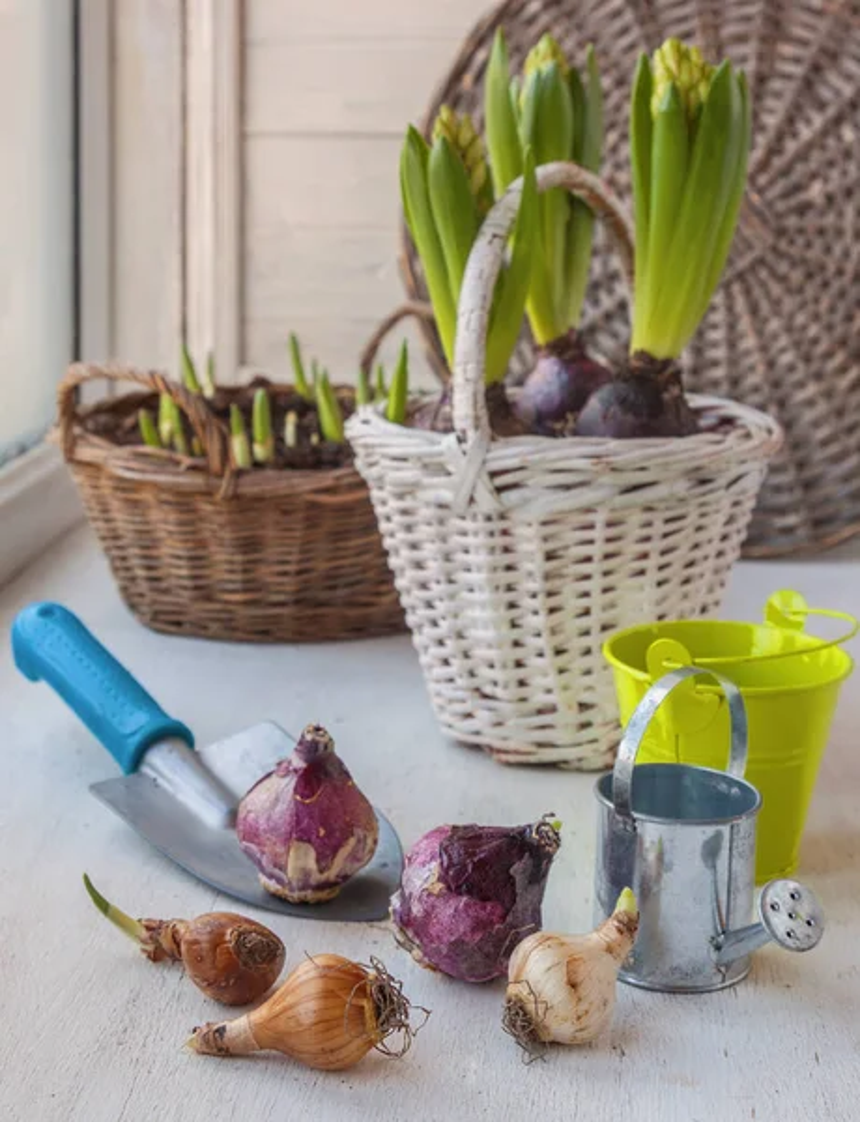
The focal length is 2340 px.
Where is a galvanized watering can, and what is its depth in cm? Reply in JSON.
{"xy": [692, 861], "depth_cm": 90.6}
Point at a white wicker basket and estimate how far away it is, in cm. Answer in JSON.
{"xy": [550, 535], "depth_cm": 105.4}
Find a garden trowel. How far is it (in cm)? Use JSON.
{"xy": [180, 771], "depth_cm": 107.6}
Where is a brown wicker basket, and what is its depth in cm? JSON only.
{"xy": [225, 526], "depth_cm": 128.6}
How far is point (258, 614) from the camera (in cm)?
132.2
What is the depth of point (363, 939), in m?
0.958
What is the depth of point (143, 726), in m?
1.094
